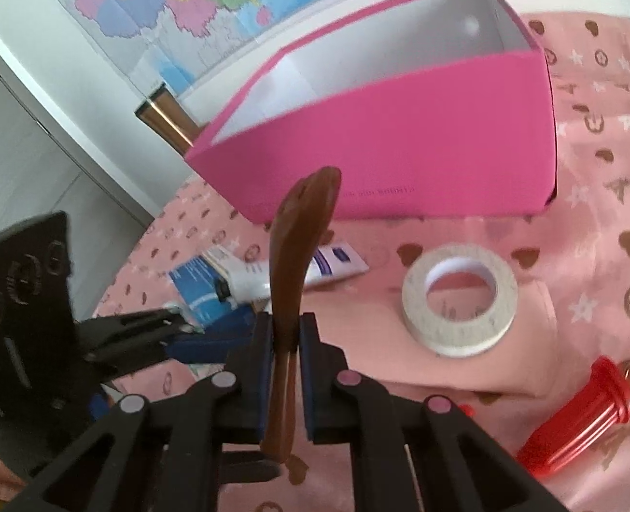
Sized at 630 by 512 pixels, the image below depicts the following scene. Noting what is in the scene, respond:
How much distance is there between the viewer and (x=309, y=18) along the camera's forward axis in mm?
329

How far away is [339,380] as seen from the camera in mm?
78

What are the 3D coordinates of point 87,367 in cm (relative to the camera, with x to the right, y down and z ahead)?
(-11.9, 6.2, 11.6)

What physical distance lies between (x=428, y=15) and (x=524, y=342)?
0.334 meters

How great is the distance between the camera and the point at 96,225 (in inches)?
46.27

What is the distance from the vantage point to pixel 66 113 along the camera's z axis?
3.087 ft

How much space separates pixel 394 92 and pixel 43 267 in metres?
0.190

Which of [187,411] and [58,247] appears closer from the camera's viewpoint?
[187,411]

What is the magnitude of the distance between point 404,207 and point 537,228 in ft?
0.312

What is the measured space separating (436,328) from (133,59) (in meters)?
0.825

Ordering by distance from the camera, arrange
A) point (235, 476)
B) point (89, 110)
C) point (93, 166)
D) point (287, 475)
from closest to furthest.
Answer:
point (235, 476)
point (287, 475)
point (89, 110)
point (93, 166)

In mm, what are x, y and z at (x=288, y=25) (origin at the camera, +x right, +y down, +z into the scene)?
(-30, -348, 351)

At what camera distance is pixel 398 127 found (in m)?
0.143

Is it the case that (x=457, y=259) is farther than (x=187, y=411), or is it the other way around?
(x=457, y=259)

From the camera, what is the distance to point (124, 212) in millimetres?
1282

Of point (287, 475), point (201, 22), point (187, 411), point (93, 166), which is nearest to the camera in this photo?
point (187, 411)

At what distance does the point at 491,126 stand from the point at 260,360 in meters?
0.143

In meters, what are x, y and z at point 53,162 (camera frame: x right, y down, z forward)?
(-1.236, -0.445, 0.954)

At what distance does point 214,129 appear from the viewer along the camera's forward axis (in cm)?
27.8

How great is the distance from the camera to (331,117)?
0.505ft

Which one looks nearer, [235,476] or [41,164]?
[235,476]

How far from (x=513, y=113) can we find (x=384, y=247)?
12.6 centimetres

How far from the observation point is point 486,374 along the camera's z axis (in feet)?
0.361
